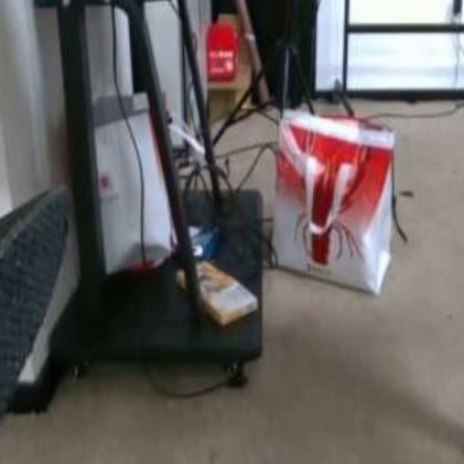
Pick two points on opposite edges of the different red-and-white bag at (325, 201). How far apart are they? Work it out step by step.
True size ≈ 30.3 cm
Opposite edges: (274, 200), (393, 204)
Size in the image = sqrt((393 - 274)^2 + (204 - 200)^2) = 119 px
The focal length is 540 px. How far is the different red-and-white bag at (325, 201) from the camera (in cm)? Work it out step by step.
Depth = focal length * true size / size in the image = 540 * 30.3 / 119 = 137.5 cm
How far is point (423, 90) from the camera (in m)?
2.994
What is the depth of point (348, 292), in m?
1.373
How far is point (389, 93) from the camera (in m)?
3.001
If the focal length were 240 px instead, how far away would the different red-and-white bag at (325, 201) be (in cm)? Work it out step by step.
Depth = focal length * true size / size in the image = 240 * 30.3 / 119 = 61.1 cm
